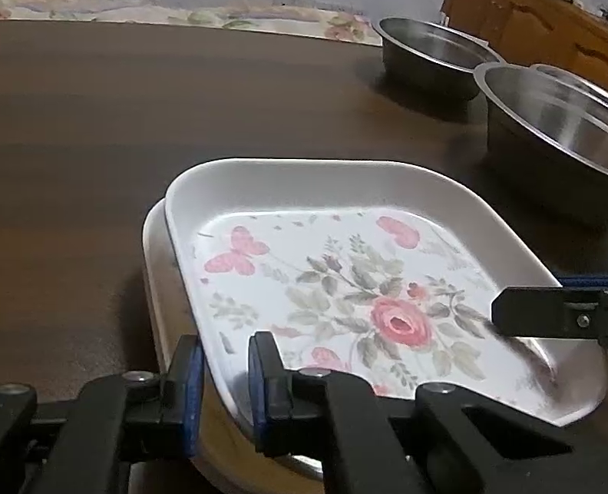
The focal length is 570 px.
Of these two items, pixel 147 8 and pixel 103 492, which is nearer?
pixel 103 492

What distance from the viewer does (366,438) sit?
0.082 metres

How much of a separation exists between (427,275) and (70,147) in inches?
8.05

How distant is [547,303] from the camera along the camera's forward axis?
0.205 metres

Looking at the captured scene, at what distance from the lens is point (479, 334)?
22.1cm

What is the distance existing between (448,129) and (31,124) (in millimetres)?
309

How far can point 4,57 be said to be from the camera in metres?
0.367

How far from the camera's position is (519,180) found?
0.369m

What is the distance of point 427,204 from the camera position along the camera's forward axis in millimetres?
269

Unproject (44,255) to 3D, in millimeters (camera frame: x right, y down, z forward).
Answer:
(-111, 4, 230)

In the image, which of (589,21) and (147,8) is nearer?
(147,8)

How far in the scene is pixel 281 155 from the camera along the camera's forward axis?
1.126 feet

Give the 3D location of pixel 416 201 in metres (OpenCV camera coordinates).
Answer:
(0.054, -0.021, 0.269)

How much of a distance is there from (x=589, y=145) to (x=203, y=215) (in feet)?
1.183

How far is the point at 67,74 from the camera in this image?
365mm

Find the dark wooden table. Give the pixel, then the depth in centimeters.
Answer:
[12, 176], 26.6 centimeters

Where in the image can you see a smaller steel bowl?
(438, 57)

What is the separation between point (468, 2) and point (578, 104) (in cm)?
198.3

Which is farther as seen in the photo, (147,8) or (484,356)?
(147,8)
